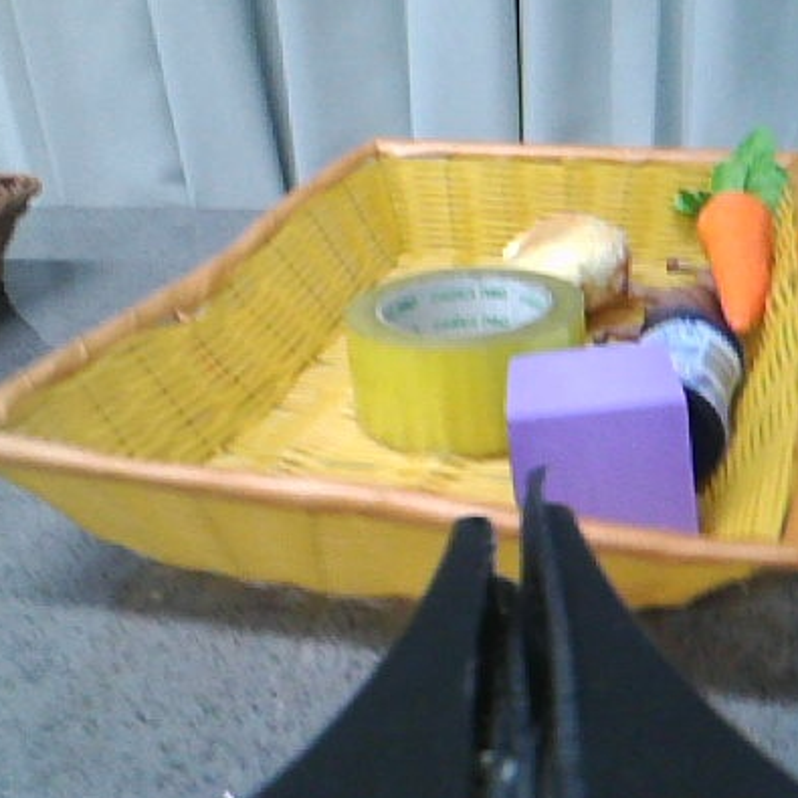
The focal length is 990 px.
**How far is the yellow basket @ (190, 431) from the end of the gripper fingers?**
About 342 millimeters

**How far do the arm's fingertips sit from the purple block @ (594, 411)?**
About 206 millimeters

**how far ahead along the gripper direction is the tape @ (419, 338)**
About 294 millimeters

**How far must the end effector move forward until its tips are level with the carrot @ (734, 213)?**
About 421 millimeters

**Tell me the sideways offset of the tape @ (419, 338) relative to the end effector.**
Left: 38 millimeters

**left or right to line up w/ the carrot @ (734, 213)?**
Right

